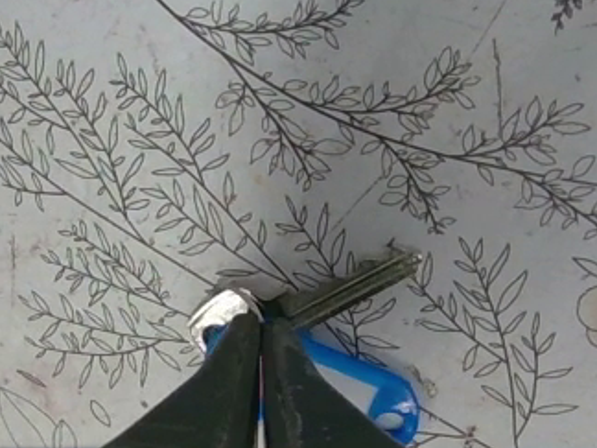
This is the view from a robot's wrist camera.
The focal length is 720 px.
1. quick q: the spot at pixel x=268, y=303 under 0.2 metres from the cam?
Yep.
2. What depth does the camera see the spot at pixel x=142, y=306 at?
0.160 metres.
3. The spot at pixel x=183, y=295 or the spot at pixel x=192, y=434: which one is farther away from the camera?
The spot at pixel x=183, y=295.
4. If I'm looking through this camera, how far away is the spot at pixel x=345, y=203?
0.147 metres.
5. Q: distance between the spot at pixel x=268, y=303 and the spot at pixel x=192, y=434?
0.071 metres.
